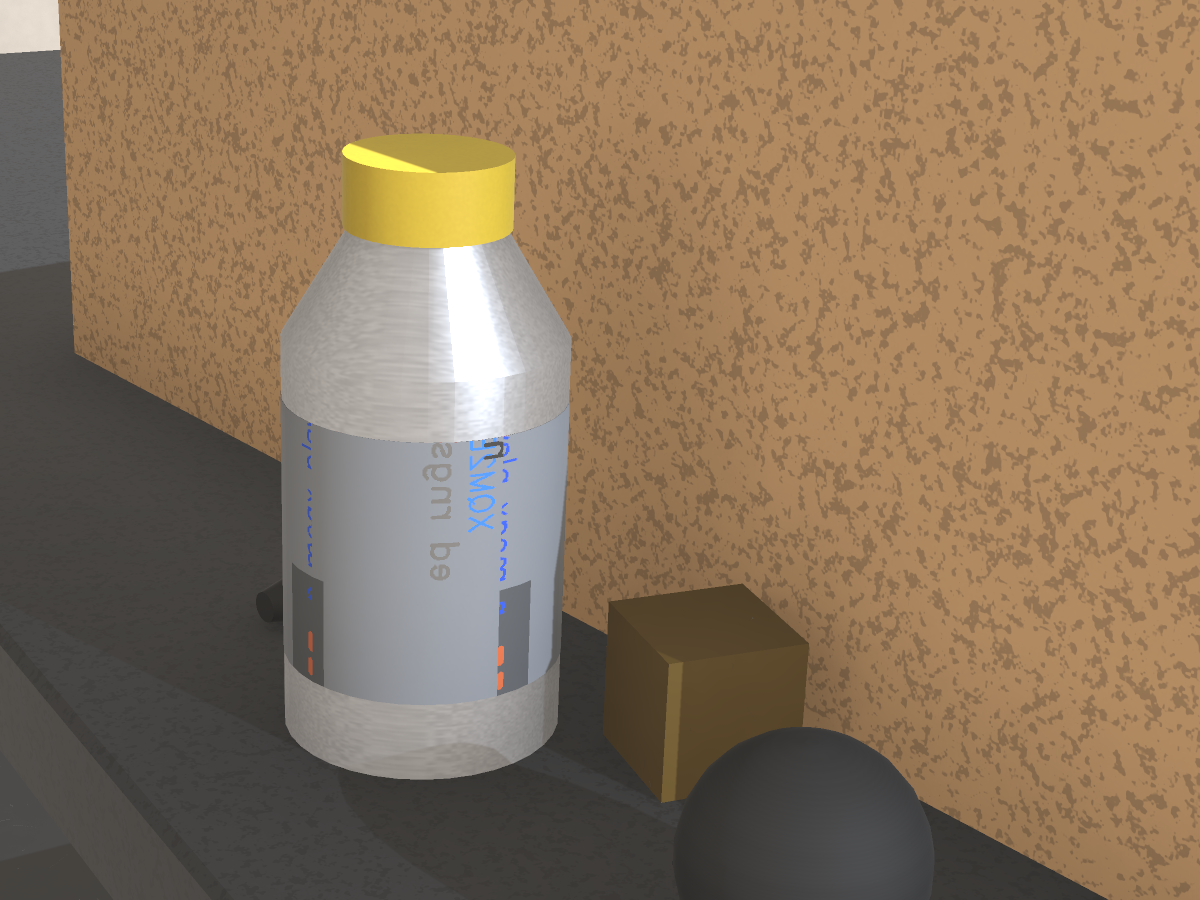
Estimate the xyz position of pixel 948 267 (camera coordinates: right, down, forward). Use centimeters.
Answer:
(5.8, -3.0, 36.5)

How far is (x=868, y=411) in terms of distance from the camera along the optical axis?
385 mm

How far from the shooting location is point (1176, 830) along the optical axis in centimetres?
35.2

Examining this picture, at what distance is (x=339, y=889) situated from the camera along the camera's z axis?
1.181 ft

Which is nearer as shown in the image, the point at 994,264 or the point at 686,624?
the point at 994,264

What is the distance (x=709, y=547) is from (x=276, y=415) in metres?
0.15

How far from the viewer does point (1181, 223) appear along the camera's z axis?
329mm

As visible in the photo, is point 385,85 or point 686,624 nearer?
point 686,624

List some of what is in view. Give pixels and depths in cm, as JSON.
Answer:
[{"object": "cube", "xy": [697, 681], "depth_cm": 38.5}]

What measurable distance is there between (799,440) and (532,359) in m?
0.06

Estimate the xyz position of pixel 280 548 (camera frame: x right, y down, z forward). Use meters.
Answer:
(-0.071, 0.022, 0.490)

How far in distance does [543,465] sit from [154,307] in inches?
8.61

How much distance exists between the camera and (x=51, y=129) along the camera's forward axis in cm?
87.3

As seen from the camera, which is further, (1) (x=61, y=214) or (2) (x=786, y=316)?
(1) (x=61, y=214)

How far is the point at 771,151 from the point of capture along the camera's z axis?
1.281 ft

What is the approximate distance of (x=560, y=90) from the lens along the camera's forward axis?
43.1 cm

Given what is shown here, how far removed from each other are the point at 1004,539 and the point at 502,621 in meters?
0.09

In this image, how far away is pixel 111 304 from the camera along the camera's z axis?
1.939 ft
